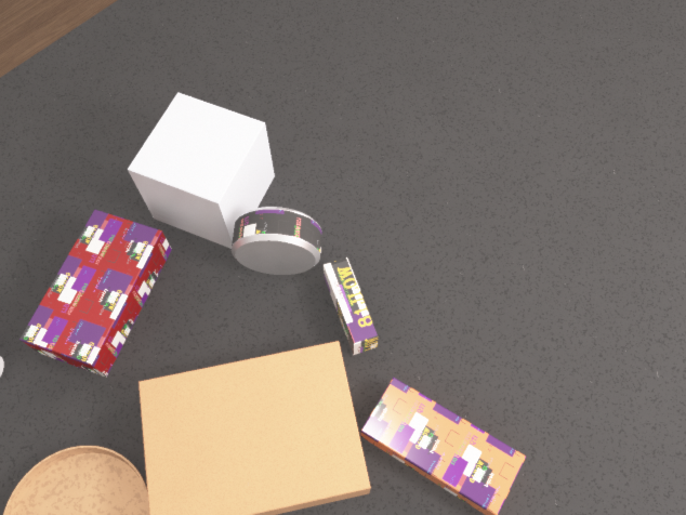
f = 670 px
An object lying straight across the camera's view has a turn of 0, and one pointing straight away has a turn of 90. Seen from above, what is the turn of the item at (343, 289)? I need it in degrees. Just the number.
70
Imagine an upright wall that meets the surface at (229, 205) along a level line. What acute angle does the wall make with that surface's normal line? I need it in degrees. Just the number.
90
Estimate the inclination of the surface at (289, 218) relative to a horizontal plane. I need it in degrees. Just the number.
20
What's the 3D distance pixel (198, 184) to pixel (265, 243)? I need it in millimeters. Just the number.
82
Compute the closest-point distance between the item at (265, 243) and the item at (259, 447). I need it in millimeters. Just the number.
83
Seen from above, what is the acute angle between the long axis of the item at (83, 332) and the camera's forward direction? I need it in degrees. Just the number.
20
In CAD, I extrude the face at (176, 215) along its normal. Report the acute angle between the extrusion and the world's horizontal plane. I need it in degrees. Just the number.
0
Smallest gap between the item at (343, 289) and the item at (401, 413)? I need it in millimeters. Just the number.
39
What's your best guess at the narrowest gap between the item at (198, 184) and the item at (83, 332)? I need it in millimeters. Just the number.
24
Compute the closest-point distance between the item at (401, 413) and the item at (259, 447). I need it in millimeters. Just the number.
3
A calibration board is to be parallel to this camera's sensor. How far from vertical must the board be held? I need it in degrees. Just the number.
65
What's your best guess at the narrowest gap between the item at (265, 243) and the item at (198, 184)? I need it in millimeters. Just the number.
5
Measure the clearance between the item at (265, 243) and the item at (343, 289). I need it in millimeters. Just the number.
6
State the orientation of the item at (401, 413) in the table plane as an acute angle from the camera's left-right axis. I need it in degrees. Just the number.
32
